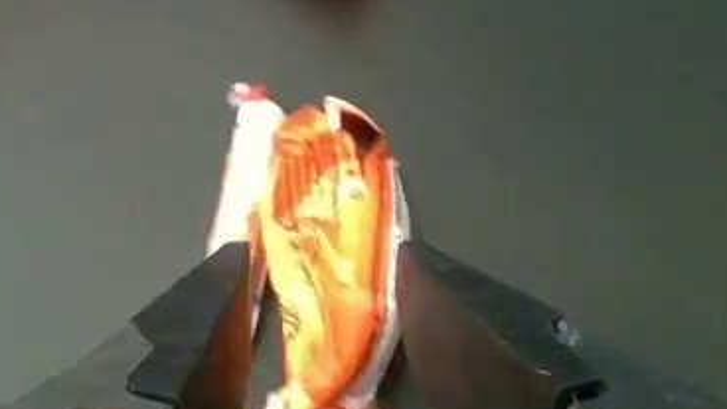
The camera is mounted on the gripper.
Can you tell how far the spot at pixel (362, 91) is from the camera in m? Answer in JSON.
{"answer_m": 0.172}
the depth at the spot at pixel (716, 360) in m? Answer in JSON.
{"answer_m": 0.141}
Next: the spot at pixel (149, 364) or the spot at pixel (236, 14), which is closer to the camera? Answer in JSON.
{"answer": "spot at pixel (149, 364)"}
